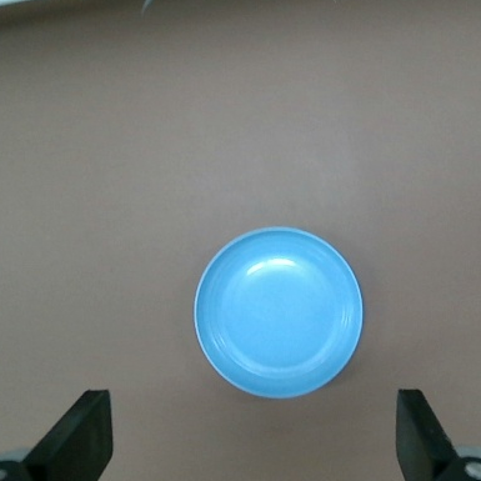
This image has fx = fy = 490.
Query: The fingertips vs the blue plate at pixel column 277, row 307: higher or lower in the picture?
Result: lower
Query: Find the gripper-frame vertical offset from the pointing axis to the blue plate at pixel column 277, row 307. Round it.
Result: 8 cm down
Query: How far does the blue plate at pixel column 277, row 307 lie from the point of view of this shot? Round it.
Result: 58 cm
